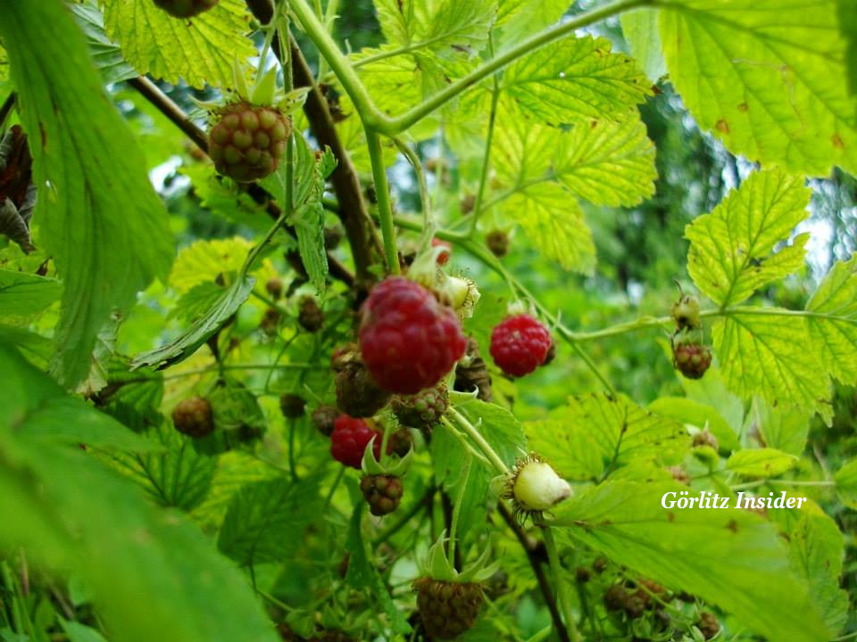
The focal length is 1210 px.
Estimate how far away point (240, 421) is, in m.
0.310
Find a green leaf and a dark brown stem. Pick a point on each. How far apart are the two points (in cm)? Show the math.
Green leaf: pixel (575, 81), depth ≈ 28.0 cm
Dark brown stem: pixel (203, 145), depth ≈ 27.6 cm
Difference across the image ≈ 8.7 cm
Depth difference = 28.0 - 27.6 = 0.4 cm
Straight-line distance = √(difference across the image² + depth difference²) = √(8.7² + 0.4²) = 8.7 cm
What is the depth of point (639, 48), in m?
0.279
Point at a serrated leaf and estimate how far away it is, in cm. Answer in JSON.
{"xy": [609, 436], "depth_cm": 29.9}
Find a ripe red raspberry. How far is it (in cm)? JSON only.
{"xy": [408, 336], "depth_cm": 19.1}
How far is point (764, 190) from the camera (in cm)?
29.2
